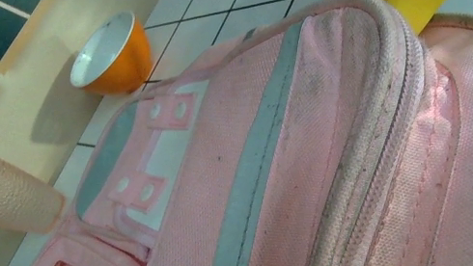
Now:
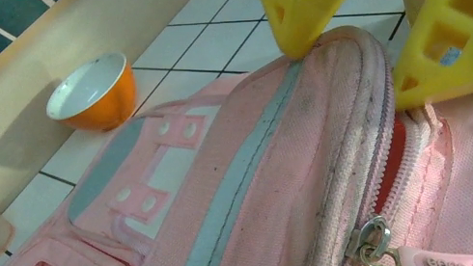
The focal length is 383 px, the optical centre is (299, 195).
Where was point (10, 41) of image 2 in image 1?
[25, 20]
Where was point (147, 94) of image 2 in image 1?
[162, 50]
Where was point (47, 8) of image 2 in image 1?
out of view
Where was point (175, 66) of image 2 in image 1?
[184, 16]
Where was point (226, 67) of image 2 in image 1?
[234, 5]
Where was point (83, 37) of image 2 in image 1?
[92, 4]
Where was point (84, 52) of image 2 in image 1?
[96, 20]
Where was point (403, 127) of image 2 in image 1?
moved
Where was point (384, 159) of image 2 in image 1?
moved
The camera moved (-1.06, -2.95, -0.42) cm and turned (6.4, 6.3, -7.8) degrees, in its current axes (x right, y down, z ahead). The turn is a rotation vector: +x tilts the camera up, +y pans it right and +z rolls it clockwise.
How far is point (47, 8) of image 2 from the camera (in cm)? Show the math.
In image 1: out of view, so can't triangulate
Depth by eye: about 51.1 cm
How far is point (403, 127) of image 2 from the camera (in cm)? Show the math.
In image 1: it moved, so can't triangulate
Depth by eye: about 11.5 cm
